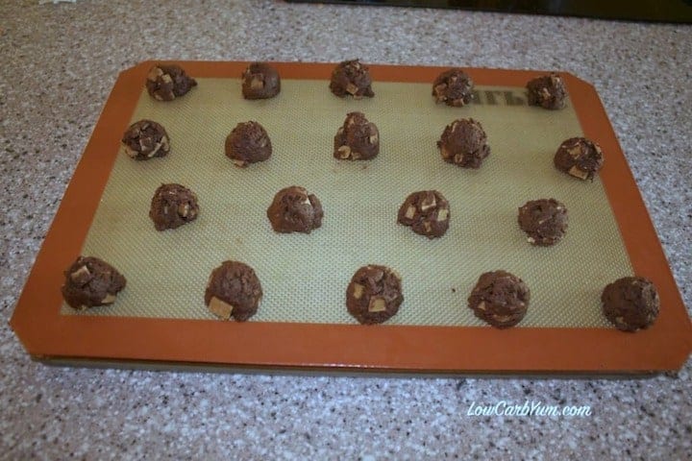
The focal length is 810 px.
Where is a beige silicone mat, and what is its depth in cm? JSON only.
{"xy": [354, 209], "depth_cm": 58.9}
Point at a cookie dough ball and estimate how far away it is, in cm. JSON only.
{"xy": [91, 283], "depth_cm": 51.9}
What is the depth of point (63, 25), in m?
0.770
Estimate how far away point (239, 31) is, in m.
0.770
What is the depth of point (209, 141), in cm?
63.3
